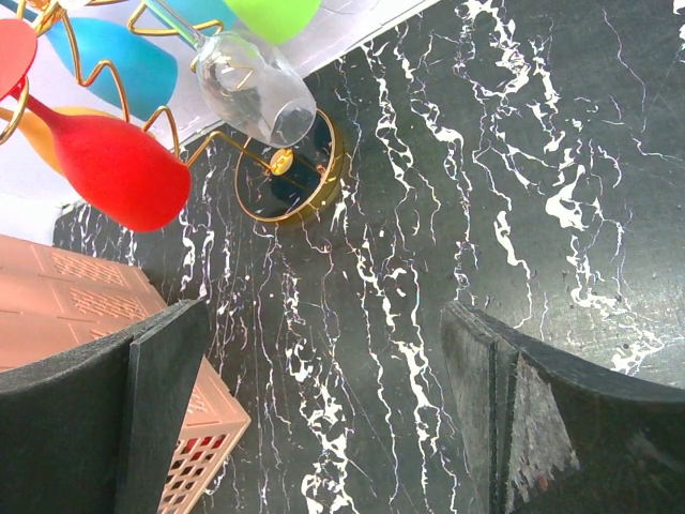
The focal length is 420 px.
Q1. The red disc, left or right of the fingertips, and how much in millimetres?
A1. left 179 mm

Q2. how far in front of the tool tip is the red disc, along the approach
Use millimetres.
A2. 165 mm

